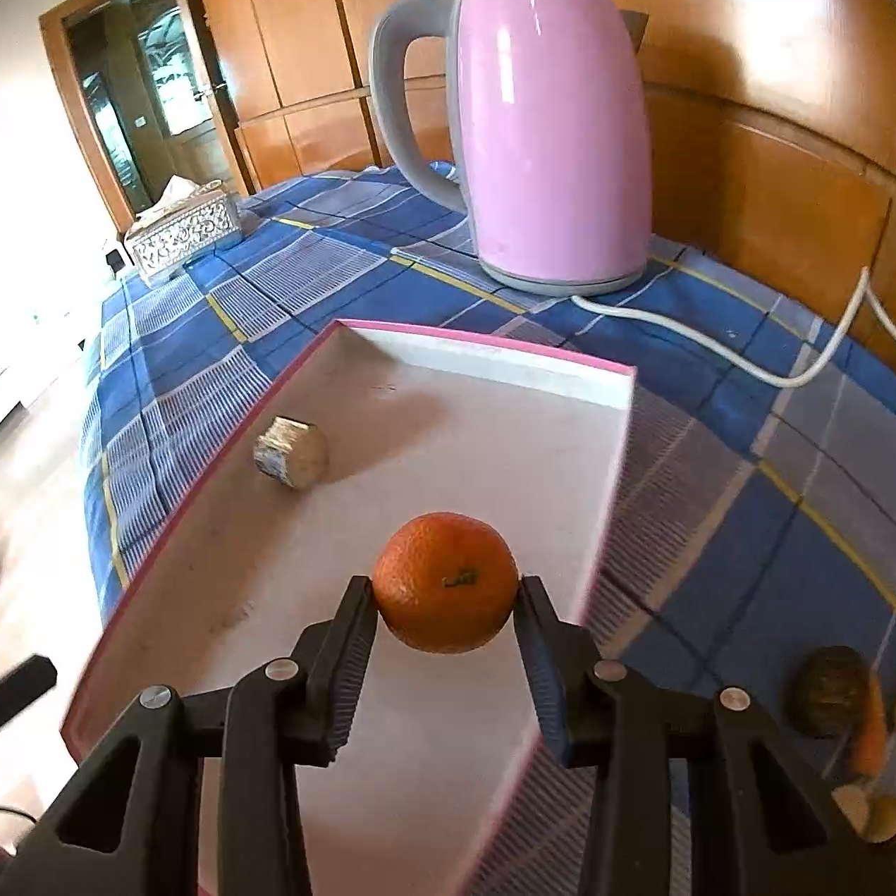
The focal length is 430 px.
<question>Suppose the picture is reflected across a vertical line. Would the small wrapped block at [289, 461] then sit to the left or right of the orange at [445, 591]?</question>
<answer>right</answer>
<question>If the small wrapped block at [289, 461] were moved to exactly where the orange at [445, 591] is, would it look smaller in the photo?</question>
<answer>no</answer>
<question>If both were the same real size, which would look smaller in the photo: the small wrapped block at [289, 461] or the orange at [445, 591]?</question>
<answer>the small wrapped block</answer>
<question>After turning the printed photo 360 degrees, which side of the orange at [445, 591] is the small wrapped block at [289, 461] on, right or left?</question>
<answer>left</answer>
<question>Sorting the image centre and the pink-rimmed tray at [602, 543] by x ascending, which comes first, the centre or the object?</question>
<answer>the centre</answer>
